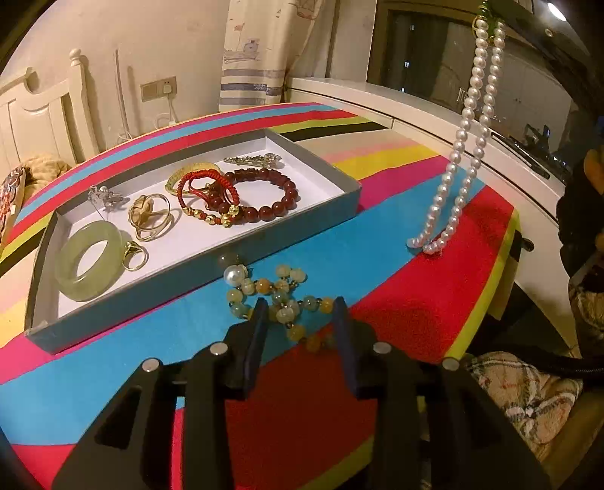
[INFO] measured depth of point x=307, y=95: 59 centimetres
[INFO] point x=460, y=280/point x=221, y=334 closer to camera: point x=221, y=334
[INFO] camera proximity point x=167, y=309 vs point x=389, y=135: point x=167, y=309
[INFO] point x=354, y=377 depth (from camera): 6 centimetres
[INFO] lens-to-point x=436, y=269 distance: 17 centimetres
[INFO] 3D dist point x=307, y=95 to point x=167, y=309: 69 centimetres
